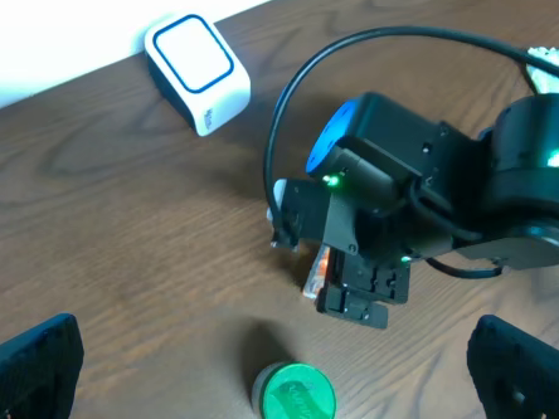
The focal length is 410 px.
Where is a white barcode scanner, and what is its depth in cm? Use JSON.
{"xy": [198, 72], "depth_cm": 48.0}
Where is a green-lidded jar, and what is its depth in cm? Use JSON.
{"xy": [292, 389], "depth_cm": 35.8}
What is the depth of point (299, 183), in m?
0.34
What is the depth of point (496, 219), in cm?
21.5
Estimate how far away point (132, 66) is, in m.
0.55
